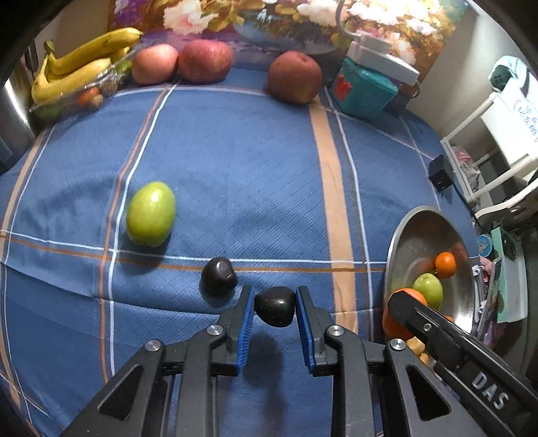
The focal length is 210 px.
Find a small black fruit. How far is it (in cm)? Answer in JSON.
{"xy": [275, 305], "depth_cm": 10.9}
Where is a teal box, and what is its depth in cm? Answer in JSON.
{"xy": [361, 89], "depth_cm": 22.3}
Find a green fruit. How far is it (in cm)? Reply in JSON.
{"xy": [151, 213], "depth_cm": 12.5}
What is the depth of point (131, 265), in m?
0.138
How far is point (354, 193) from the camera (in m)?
0.214
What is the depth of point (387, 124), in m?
0.302
